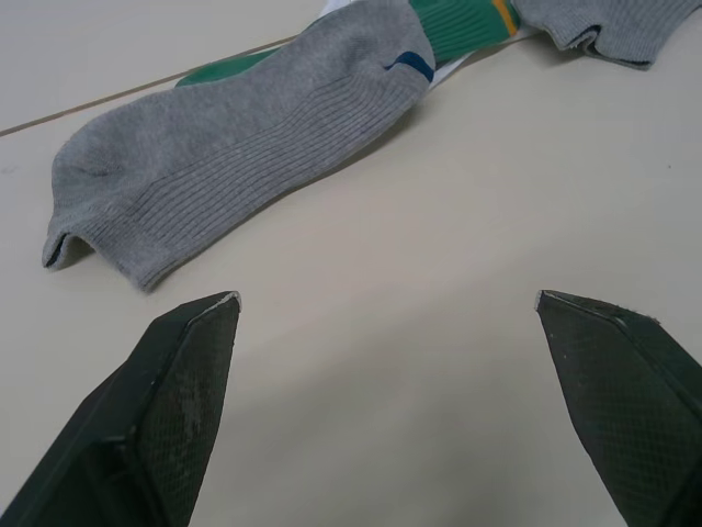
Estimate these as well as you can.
Comparing how far the surface at (x=289, y=82) and the surface at (x=613, y=332) are from the camera, the farther is the surface at (x=289, y=82).
Comparing how far the surface at (x=224, y=348) and the surface at (x=389, y=116) are from the camera, the farther is the surface at (x=389, y=116).
Comparing how far the surface at (x=258, y=121) and the surface at (x=682, y=356) are from the camera, the farther is the surface at (x=258, y=121).
The depth of the surface at (x=375, y=63) is 20.5 centimeters.
The distance from the surface at (x=224, y=348) to the surface at (x=289, y=82) is 15.3 centimeters.
Measured in 3D, the distance from the surface at (x=682, y=356) to the surface at (x=258, y=121) is 17.9 centimeters.
Straight-line distance, the surface at (x=375, y=63) to the surface at (x=613, y=332): 17.3 centimeters.
